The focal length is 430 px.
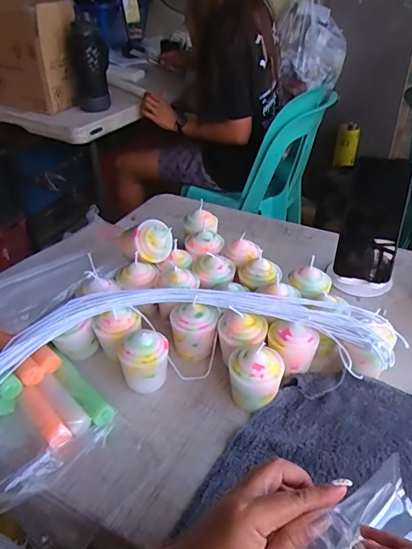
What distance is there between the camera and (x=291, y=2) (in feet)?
6.09

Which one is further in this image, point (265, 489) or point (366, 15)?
point (366, 15)

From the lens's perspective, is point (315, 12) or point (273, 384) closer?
point (273, 384)

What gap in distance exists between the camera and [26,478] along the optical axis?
40.3 cm

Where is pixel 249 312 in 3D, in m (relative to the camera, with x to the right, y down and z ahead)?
(0.051, 0.045, 0.513)

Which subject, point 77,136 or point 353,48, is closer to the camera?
point 77,136

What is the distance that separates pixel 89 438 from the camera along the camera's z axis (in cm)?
44.8

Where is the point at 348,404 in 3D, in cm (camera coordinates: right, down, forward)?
(15.8, 14.4, 48.0)

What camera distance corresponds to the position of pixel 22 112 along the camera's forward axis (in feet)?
4.53

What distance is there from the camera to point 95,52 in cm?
126.0

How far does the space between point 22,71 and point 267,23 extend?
74.6 centimetres

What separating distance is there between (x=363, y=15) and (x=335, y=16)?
0.11 meters

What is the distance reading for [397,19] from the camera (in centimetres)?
175.6

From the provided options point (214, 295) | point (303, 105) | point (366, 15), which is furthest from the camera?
point (366, 15)

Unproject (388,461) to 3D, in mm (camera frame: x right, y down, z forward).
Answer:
(179, 183, 425)

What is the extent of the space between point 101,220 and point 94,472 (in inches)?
16.36

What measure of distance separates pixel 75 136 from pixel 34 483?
1128 millimetres

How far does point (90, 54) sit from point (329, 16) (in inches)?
43.62

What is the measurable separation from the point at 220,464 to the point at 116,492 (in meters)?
0.10

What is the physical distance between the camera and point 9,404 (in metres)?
0.48

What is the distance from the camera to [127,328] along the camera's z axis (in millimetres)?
515

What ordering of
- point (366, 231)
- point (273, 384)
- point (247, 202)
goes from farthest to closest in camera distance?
point (247, 202) → point (366, 231) → point (273, 384)

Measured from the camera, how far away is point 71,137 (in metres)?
1.35
